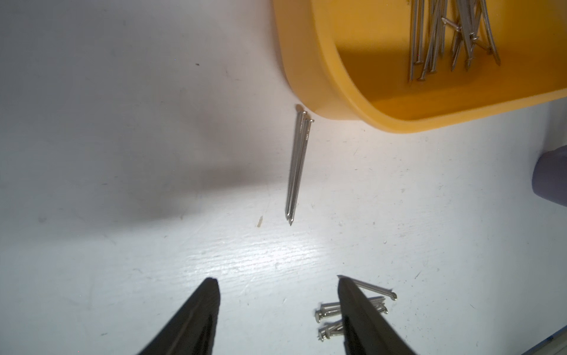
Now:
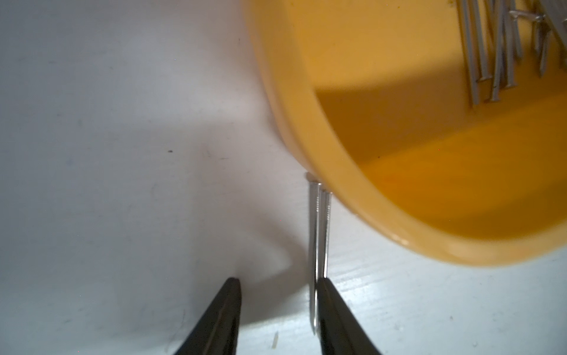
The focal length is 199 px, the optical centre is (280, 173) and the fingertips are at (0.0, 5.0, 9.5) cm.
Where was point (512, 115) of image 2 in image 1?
[431, 92]
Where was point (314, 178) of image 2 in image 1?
[302, 108]
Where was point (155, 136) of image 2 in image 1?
[187, 50]
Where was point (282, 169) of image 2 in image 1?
[279, 98]
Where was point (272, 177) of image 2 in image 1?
[271, 102]
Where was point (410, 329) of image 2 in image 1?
[348, 227]
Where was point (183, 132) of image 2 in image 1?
[210, 52]
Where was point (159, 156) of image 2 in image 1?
[189, 66]
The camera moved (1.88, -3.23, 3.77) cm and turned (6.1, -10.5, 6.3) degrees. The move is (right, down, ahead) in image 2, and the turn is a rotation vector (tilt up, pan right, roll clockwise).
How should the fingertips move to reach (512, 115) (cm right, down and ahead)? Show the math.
Same point in image 1: (431, 92)
Lens distortion: small
Without the rotation = (431, 92) rotated by (-6.1, 10.5, -6.3) degrees = (478, 84)
Disparity in x = 478 - 512 = -34 px
Pixels from centre = 478 - 280 = 198 px
Depth = (focal length * move right - pixels from centre * move ahead) / disparity = (199 * 1.88 - 198 * 3.77) / (-34) = (374.12 - 746.46) / (-34) = -372.34 / (-34) = 11.0 cm
Right of the camera ~ 12.9 cm
Down from the camera ~ -3.0 cm
From the fingertips = (right, down, depth) - fingertips = (12.9, -3.0, 11.0) - (0.0, 5.0, 9.5) = (12.9, -8.0, 1.5) cm
Between the fingers? no
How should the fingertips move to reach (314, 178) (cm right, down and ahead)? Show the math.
Same point in image 1: (302, 108)
Lens distortion: small, but non-square pixels can throw off triangulation
Estimated depth ~ 10.2 cm
Right of the camera = (x - centre x) * depth / focal length = (314 - 280) * 10.2 / 199 = 1.7 cm
Down from the camera = (y - centre y) * depth / focal length = (178 - 173) * 10.2 / 199 = 0.3 cm
From the fingertips = (right, down, depth) - fingertips = (1.7, 0.3, 10.2) - (0.0, 5.0, 9.5) = (1.7, -4.7, 0.7) cm
Between the fingers? no
